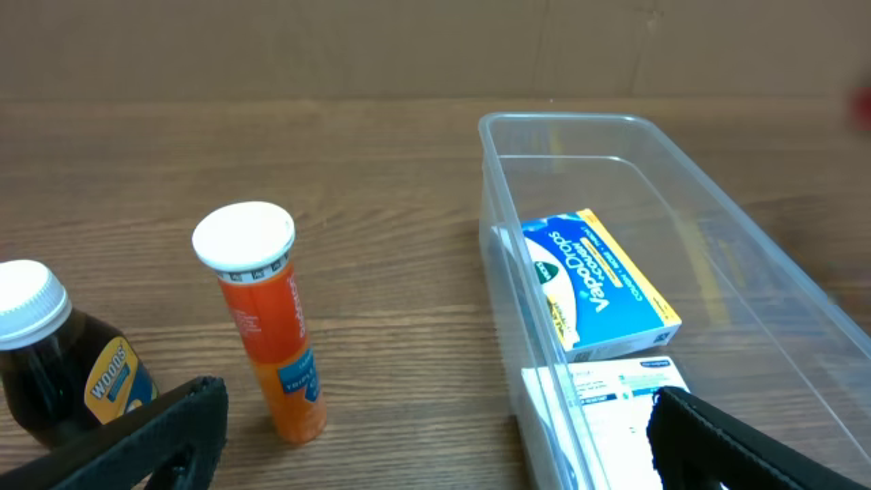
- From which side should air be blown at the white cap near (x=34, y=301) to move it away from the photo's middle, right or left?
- right
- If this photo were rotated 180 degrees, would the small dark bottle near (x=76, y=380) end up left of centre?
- no
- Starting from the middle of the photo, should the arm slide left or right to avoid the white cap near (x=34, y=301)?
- right
